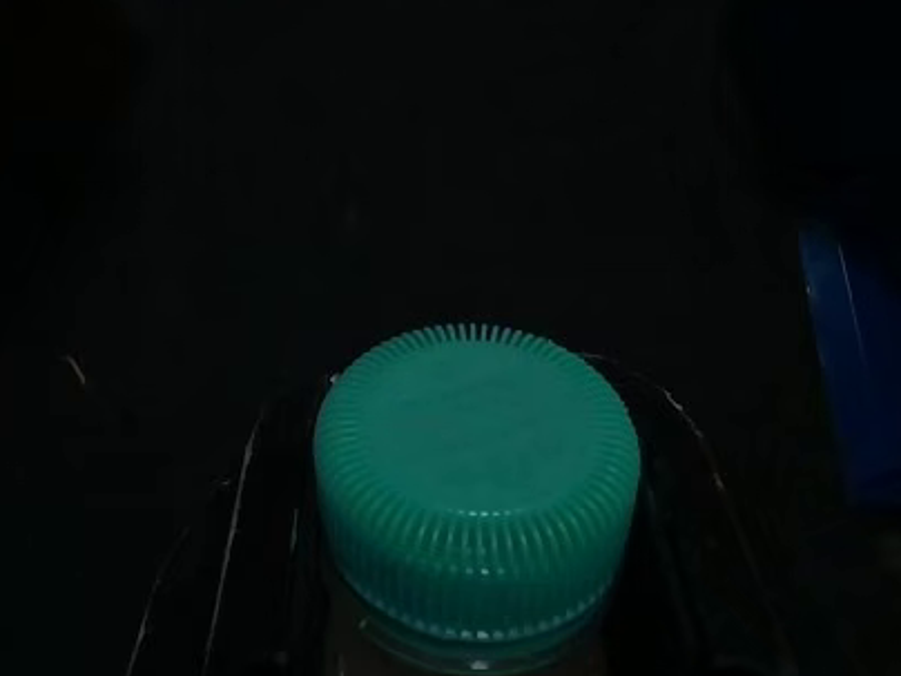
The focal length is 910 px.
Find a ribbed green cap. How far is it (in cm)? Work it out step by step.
Position in the image: (478, 485)
Endpoints: (317, 501), (634, 501)
Apparent size = 634 - 317 = 317 px
Real size ≈ 2.4 cm
Depth = focal length × real size / apparent size = 910 × 2.4 / 317 = 6.9 cm
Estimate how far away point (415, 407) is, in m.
0.074
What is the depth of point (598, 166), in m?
0.751
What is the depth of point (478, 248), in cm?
71.9
